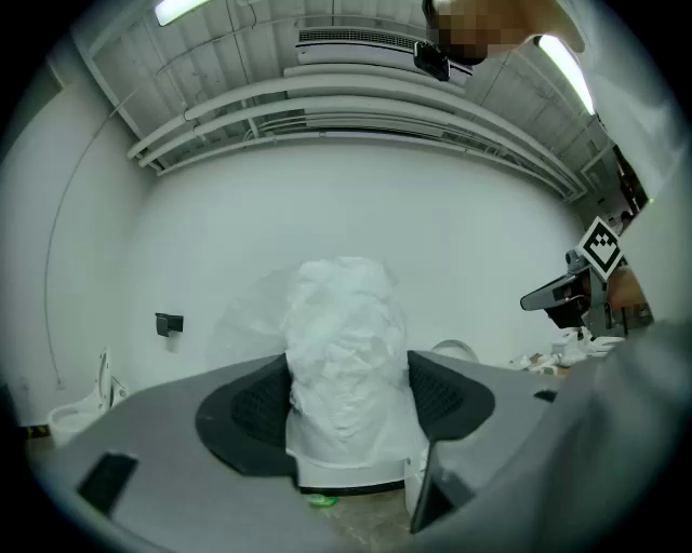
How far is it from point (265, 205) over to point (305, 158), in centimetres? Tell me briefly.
Straight-line distance, point (265, 205) to point (305, 158): 51.6 cm.
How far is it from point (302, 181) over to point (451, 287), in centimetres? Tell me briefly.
Straight-line distance, point (302, 181) to point (451, 287): 115.7 cm.
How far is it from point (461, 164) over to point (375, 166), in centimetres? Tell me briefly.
Straight-line distance, point (461, 164) to point (375, 166): 86.1 cm.
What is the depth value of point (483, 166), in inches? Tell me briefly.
The range from the camera to point (483, 166) is 46.2 in.
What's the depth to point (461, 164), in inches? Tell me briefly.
The range from the camera to point (461, 164) is 44.8 in.
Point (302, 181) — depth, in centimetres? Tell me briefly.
Point (302, 181) has a depth from the camera of 100.7 cm.
